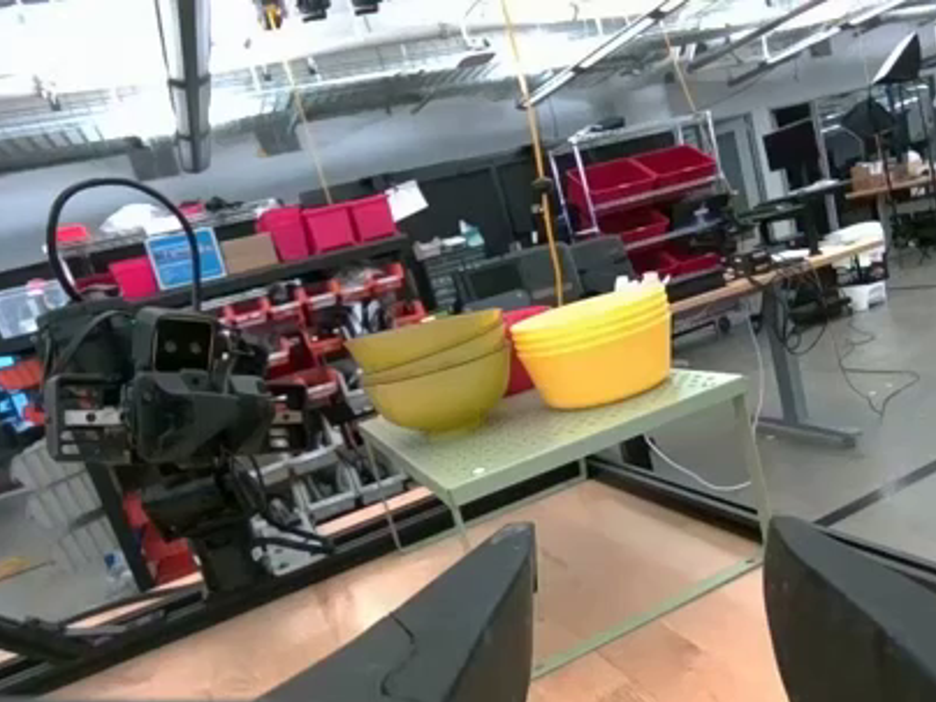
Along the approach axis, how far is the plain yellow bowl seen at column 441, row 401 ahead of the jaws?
About 40.2 centimetres.
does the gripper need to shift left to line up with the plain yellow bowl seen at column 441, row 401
Yes.
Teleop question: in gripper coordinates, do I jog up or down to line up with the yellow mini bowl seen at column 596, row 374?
Down.
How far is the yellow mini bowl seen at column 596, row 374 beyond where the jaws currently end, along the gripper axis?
About 36.4 centimetres.
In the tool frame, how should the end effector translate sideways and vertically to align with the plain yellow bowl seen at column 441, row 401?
Left by 10.2 centimetres, then down by 11.7 centimetres.
